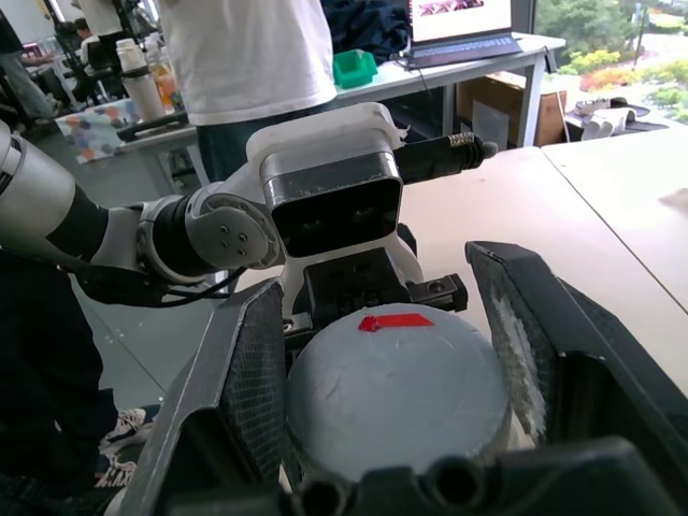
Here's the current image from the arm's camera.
Give me the direct distance from the white shirt at [254, 54] to point [377, 275].
91.3 centimeters
How far is point [173, 284] from where the picture was taken?
30.8 centimeters
Need to know how much deeper the white shirt at [254, 54] is than point [377, 275].
76.8 centimeters
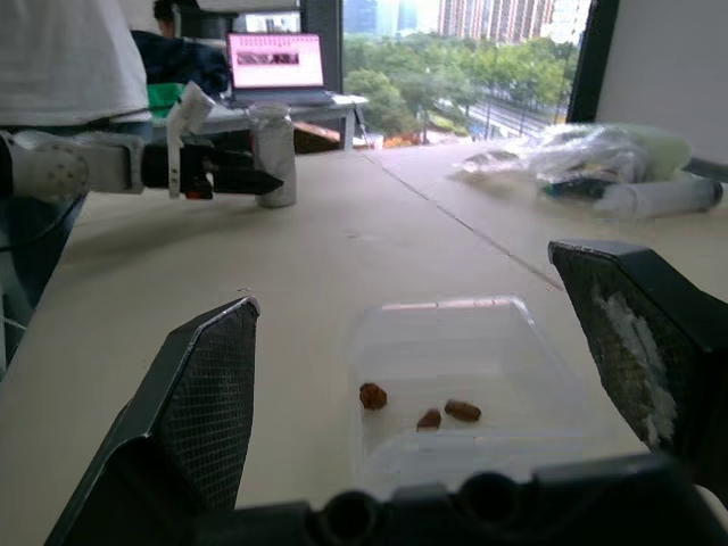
Give me the direct distance from point [229, 361] to the laptop at [280, 64].
156.5 centimeters
How far is the person at [68, 56] from where the picture was taken?
90.9 centimeters
Need to know how much deeper the laptop at [280, 64] is than point [542, 134].
84.5 centimeters
